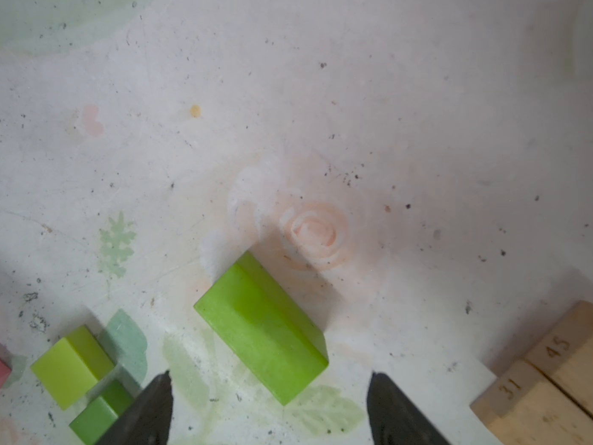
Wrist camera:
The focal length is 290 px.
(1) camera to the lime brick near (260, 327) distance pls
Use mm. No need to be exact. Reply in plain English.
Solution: Looks like 126 mm.
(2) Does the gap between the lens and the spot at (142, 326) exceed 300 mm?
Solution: no
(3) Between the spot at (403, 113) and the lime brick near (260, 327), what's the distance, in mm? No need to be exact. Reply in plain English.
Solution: About 119 mm apart.
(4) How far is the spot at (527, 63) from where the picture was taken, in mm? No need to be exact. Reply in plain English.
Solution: Looks like 146 mm.
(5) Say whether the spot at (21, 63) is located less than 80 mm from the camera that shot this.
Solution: no
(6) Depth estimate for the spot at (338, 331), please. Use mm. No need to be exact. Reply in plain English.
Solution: It's roughly 157 mm from the lens.
